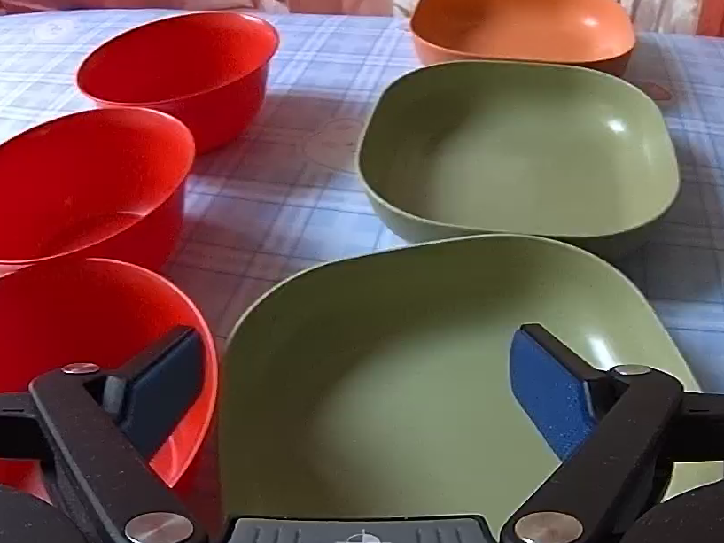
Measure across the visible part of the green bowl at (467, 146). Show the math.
Physical size ≈ 14.9 cm
Opposite edges: (360, 143), (677, 167)
Size in the image = √((677 - 360)² + (167 - 143)²) = 318 px
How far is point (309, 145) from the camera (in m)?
0.369
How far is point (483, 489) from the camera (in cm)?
19.5
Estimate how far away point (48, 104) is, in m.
0.434
